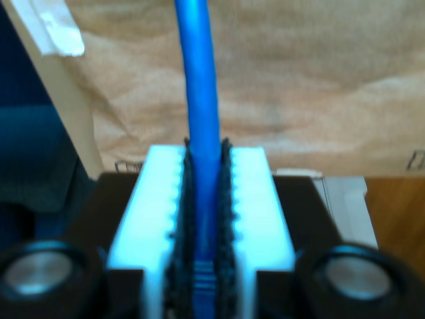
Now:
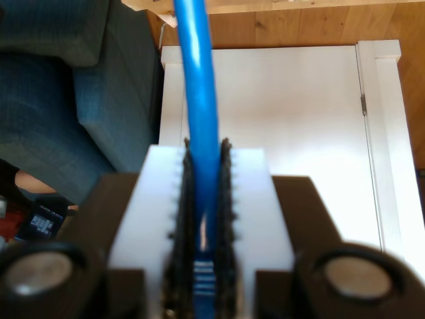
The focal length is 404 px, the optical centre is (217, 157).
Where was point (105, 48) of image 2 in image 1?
[74, 193]
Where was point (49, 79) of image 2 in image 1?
[8, 229]
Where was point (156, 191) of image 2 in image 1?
moved
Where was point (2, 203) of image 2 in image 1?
out of view
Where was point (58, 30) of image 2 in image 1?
[24, 180]
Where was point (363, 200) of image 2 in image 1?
out of view
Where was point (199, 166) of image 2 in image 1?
moved
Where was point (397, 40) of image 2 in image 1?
[361, 177]
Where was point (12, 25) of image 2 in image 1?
out of view
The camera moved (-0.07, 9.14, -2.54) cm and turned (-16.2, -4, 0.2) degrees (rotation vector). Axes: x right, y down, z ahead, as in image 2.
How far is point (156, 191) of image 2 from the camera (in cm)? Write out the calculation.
Match in image 1: it moved, so can't triangulate
Estimated depth ≈ 8.7 cm
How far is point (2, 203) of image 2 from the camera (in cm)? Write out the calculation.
Match in image 1: out of view, so can't triangulate
Estimated depth ≈ 234.6 cm
